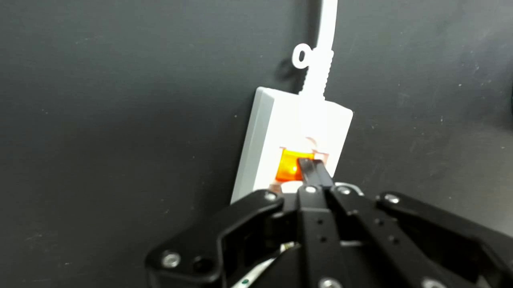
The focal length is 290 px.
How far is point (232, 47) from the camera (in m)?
0.175
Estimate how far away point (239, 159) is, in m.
0.200
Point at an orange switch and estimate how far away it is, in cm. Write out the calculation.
Pixel: (289, 171)
Opposite edges: (291, 180), (298, 152)
Apparent size = √((298 - 291)² + (180 - 152)²) = 29 px
Physical size ≈ 1.7 cm
Distance = focal length · physical size / apparent size = 290 · 1.7 / 29 = 17.0 cm
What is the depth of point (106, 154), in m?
0.175
